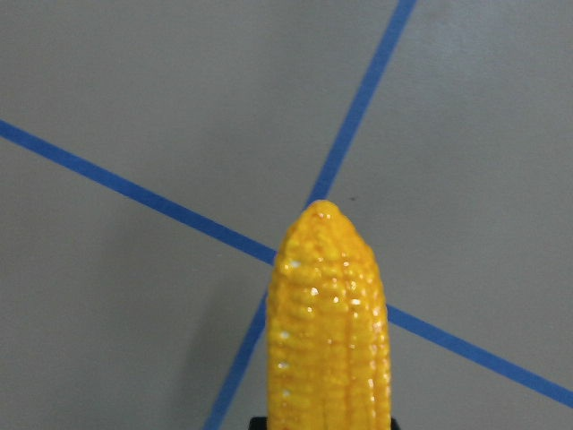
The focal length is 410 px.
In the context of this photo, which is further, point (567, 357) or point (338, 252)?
point (567, 357)

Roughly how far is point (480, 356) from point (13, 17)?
37.5 cm

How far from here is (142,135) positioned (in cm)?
26.8

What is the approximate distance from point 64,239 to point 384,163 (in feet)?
0.707

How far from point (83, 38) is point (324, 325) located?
9.69 inches

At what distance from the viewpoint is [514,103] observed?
10.21 inches

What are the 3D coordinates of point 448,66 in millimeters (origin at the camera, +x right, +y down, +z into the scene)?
(102, -92, 259)

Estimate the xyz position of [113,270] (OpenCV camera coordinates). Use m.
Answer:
(-0.115, 0.037, 0.273)

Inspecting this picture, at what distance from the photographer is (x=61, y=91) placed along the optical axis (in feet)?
0.876

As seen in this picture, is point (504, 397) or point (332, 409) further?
point (504, 397)

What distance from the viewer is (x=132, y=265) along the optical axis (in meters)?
0.273

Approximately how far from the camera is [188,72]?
26.5 cm

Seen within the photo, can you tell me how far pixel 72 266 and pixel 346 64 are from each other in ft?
0.728

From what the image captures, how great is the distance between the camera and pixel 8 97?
0.268m

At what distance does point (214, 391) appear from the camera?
27.4 cm

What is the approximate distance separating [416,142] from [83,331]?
0.822 ft

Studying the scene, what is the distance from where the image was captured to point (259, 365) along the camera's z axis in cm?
27.2

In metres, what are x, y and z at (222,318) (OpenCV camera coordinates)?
(-0.042, 0.069, 0.272)

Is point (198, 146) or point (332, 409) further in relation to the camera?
point (198, 146)

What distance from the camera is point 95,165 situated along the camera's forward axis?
26.9 centimetres

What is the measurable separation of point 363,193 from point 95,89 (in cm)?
18.5
